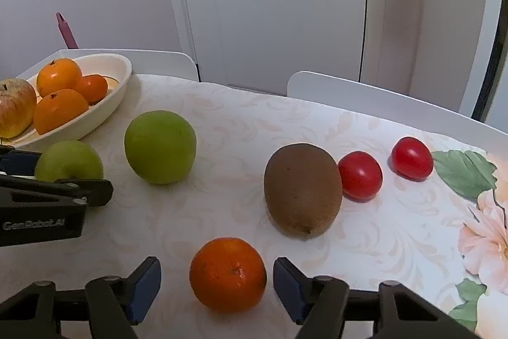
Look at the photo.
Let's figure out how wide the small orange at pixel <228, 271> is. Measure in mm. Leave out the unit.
38
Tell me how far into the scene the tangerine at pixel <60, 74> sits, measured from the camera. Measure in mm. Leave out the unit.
320
